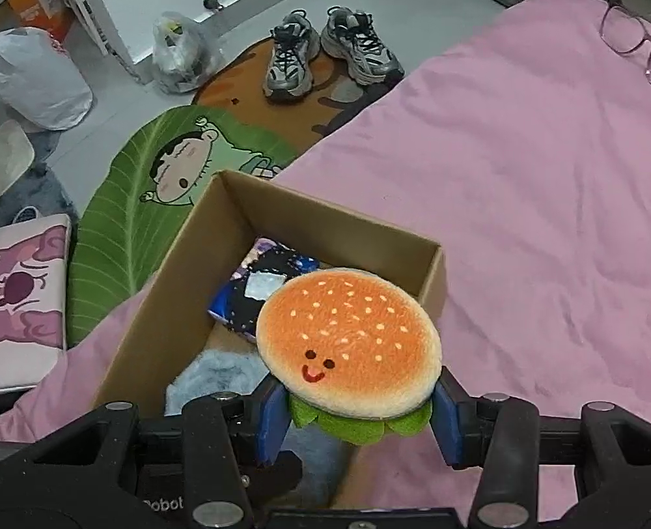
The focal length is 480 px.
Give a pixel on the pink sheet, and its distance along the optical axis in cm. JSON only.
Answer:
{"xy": [609, 252], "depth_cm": 33.8}

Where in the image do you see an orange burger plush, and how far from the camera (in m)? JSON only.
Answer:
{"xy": [348, 343], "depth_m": 0.126}

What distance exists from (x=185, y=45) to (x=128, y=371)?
990mm

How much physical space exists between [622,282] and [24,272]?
3.340ft

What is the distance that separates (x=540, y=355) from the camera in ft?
1.040

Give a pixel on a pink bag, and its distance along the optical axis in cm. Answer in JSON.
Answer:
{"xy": [10, 311], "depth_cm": 82.8}

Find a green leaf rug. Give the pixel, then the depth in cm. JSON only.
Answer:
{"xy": [120, 219], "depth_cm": 101.3}

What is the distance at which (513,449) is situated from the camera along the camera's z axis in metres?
0.074

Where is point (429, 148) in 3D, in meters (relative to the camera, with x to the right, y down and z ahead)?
(0.090, -0.101, 0.408)

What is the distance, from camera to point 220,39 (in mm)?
1252

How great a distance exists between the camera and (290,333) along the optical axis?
0.129 meters

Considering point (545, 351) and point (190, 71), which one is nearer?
point (545, 351)

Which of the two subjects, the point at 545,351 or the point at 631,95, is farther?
the point at 631,95

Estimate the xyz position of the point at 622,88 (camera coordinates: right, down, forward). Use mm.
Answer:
(293, -176, 397)

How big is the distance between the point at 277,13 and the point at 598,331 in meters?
1.283

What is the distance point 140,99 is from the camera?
1191 millimetres

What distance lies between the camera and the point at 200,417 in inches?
3.66

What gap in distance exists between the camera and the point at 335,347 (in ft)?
0.410

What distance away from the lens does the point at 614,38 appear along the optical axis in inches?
16.82

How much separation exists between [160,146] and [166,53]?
231 millimetres

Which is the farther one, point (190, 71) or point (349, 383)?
point (190, 71)
